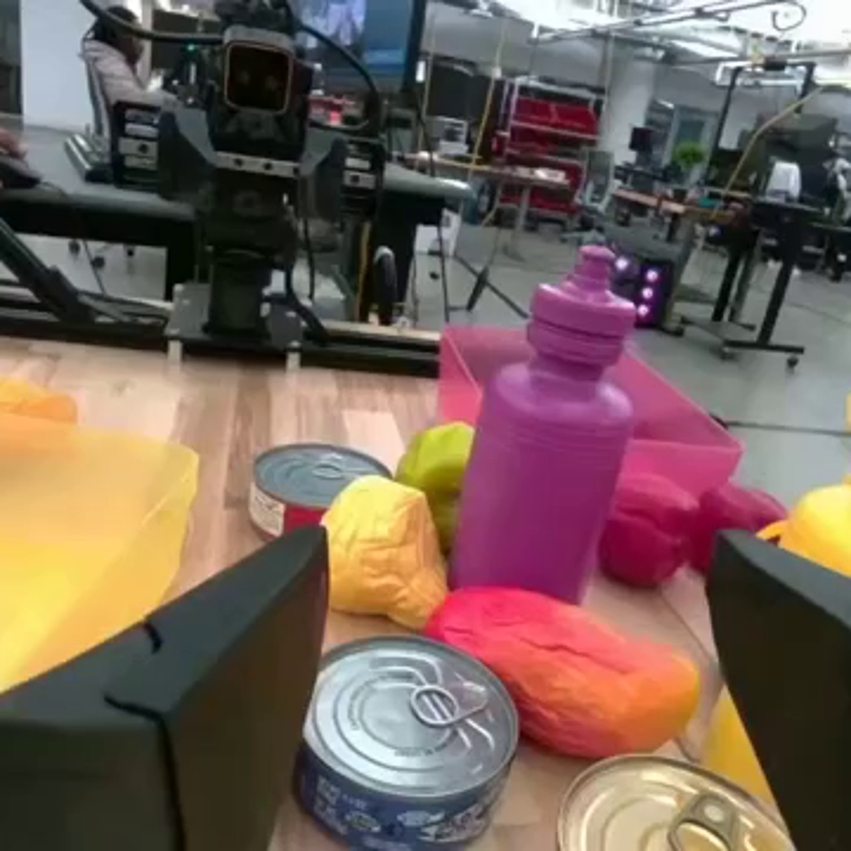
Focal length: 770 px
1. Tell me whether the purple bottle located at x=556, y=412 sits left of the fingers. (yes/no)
No
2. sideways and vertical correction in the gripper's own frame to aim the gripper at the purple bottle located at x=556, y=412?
4.0 centimetres right and 6.2 centimetres down
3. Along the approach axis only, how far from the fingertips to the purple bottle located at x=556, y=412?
23.8 centimetres
